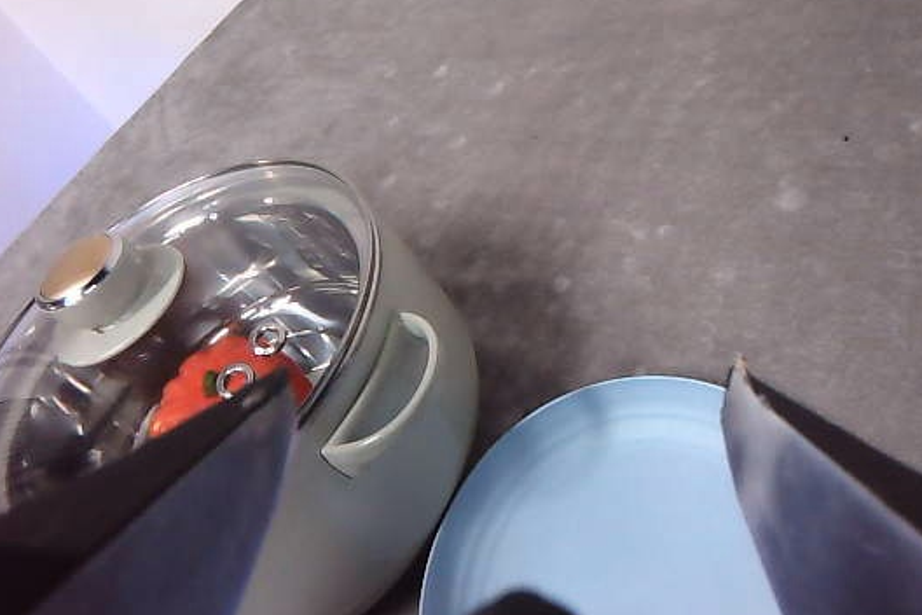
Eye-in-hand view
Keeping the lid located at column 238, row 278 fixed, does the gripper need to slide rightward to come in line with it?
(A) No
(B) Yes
(A)
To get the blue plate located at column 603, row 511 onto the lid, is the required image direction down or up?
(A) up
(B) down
(A)
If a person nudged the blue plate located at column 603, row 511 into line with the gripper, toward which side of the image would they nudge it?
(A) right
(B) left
(B)
